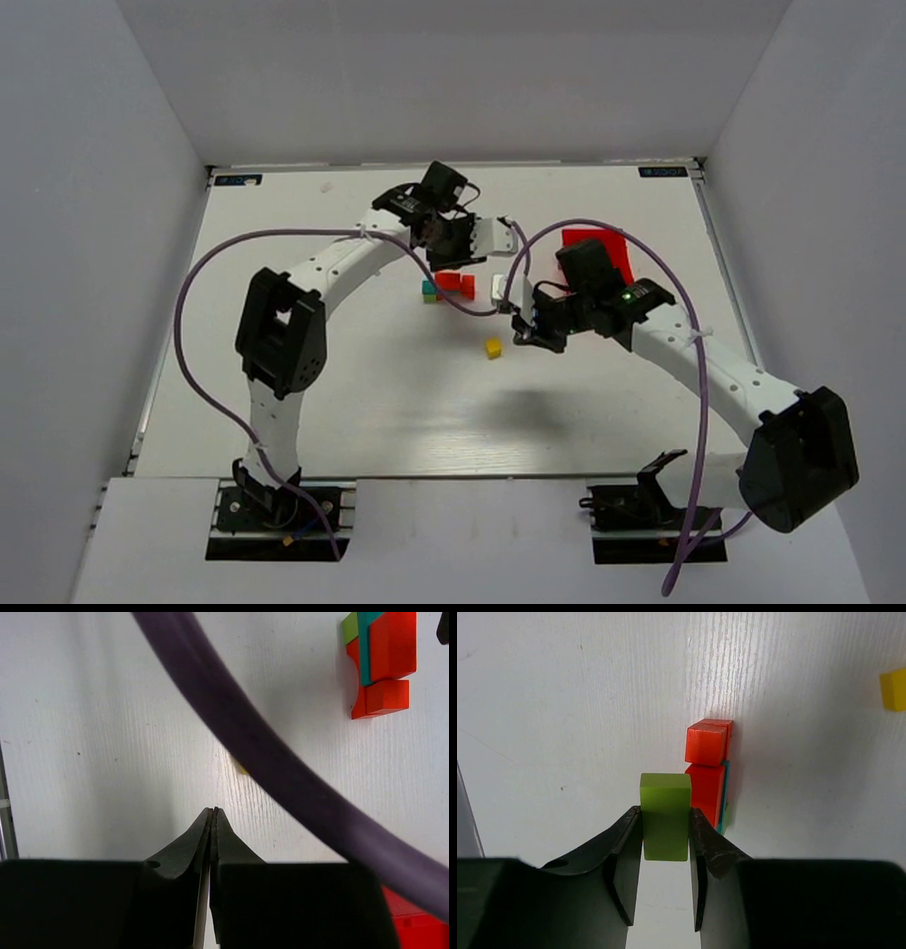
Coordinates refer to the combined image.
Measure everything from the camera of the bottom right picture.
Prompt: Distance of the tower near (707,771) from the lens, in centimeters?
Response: 19.1

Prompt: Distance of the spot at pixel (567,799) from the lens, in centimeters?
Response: 31.9

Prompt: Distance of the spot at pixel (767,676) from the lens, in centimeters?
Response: 20.8

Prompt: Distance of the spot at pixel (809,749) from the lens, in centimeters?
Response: 21.6

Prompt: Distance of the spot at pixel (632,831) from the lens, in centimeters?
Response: 10.6

